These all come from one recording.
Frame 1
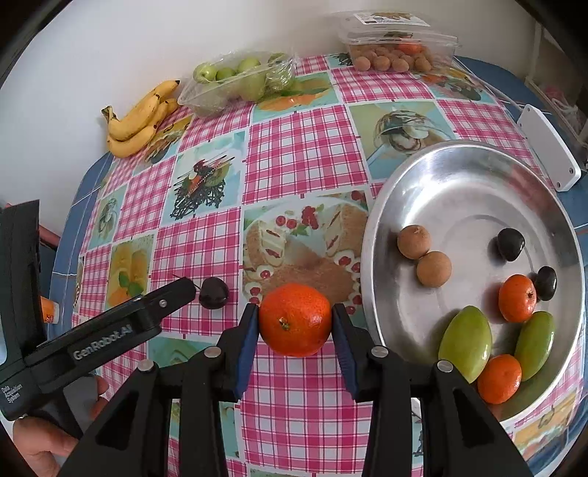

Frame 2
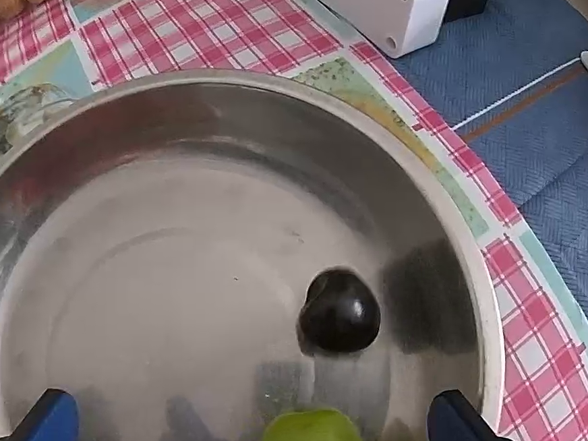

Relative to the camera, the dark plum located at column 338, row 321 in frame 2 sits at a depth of 136 mm.
